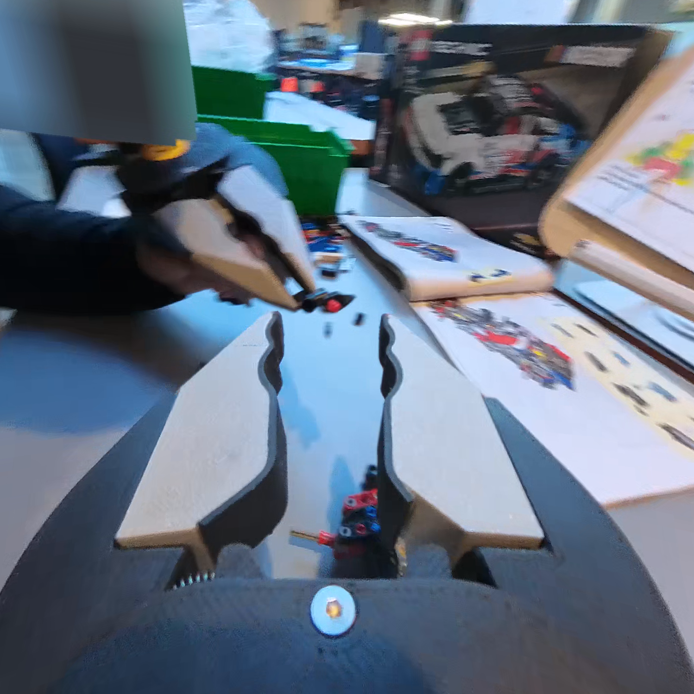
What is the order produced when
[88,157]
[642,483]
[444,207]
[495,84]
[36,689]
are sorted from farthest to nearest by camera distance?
[88,157] → [444,207] → [495,84] → [642,483] → [36,689]

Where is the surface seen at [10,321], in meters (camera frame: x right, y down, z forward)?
(-0.298, -0.022, 0.318)

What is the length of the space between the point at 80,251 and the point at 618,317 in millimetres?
561

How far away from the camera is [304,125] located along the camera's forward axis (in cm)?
70.2

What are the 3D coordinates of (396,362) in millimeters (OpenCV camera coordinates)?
(14, 5, 107)

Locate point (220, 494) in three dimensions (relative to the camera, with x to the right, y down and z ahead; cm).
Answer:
(-2.3, 2.7, 6.8)

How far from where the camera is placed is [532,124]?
52.7 centimetres

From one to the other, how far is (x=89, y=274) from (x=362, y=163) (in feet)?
2.54

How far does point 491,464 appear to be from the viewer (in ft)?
0.25

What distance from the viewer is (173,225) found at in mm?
204

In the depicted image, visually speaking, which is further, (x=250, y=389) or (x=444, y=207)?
(x=444, y=207)

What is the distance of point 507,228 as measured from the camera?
0.59 m

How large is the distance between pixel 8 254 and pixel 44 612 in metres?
0.36

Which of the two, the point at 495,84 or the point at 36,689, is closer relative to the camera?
the point at 36,689

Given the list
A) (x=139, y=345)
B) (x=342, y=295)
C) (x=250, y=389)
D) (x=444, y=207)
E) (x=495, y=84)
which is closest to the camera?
(x=250, y=389)

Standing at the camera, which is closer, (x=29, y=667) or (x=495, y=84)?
(x=29, y=667)

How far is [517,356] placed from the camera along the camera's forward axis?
0.36 metres

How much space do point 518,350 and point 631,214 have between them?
188mm

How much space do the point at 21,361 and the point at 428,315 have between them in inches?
14.37

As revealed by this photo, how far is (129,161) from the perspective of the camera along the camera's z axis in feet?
0.75

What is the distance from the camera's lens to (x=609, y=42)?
1.424 feet

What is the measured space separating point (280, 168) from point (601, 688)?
60.7 centimetres

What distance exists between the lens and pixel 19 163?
9.573 ft
